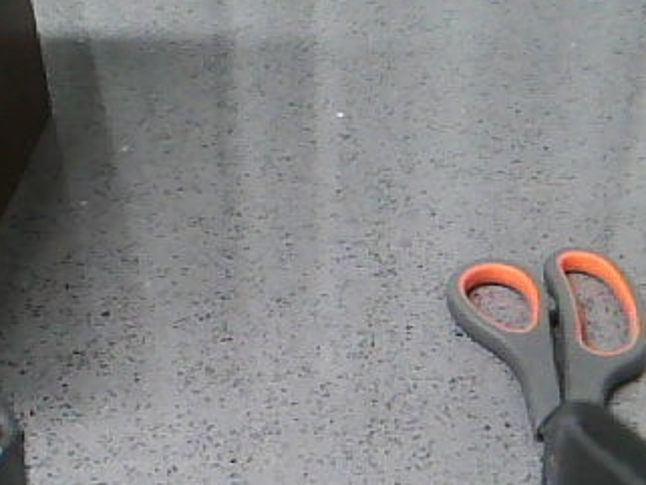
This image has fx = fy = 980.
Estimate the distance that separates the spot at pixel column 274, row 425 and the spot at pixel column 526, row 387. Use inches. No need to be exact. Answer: 4
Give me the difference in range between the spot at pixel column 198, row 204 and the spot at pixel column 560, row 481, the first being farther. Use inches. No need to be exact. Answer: 14
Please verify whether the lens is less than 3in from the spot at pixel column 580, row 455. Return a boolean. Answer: False
